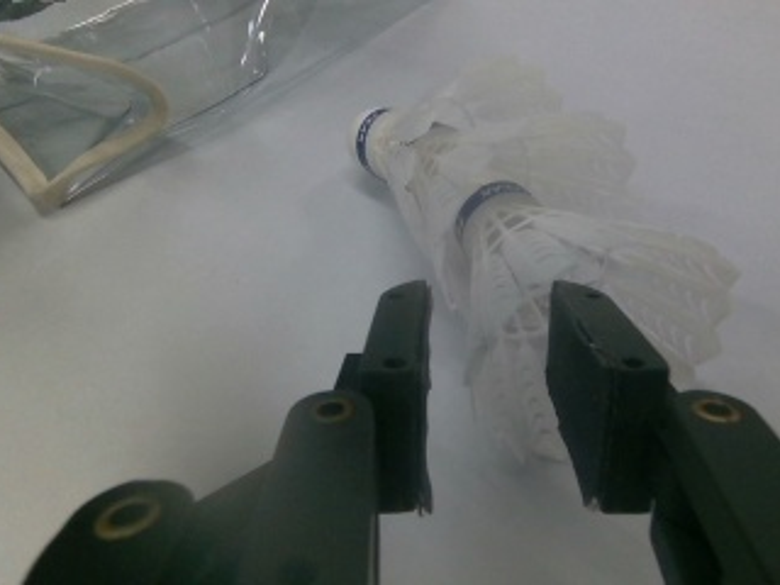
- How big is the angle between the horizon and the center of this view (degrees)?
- About 49 deg.
